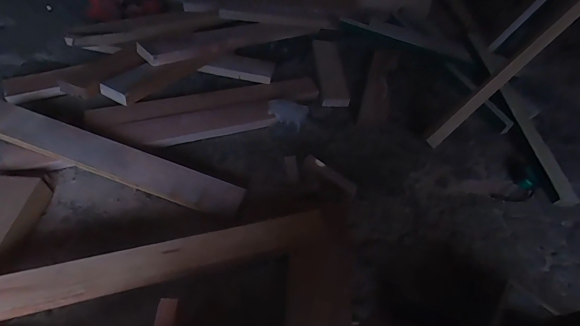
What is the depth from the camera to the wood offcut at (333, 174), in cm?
84.1
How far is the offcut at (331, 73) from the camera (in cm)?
109.8
